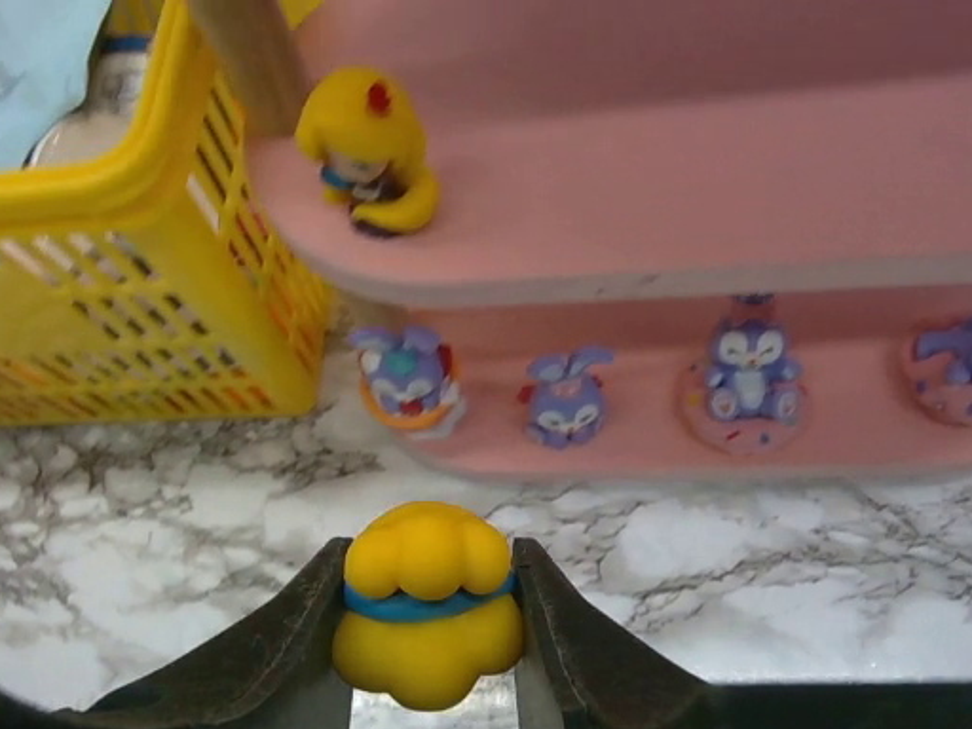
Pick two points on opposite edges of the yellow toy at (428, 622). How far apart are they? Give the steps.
True size ~ 3.3 cm
Endpoints: (428, 504), (428, 709)
Apparent size = 709 - 504 = 205 px
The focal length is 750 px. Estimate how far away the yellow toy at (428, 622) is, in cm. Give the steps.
Distance from the camera = focal length * true size / apparent size = 750 * 3.3 / 205 = 12.1 cm
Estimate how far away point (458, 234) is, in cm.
25.7
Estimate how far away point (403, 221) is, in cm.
25.1
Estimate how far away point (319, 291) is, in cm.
44.8
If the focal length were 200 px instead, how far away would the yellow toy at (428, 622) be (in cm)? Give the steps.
Distance from the camera = focal length * true size / apparent size = 200 * 3.3 / 205 = 3.2 cm
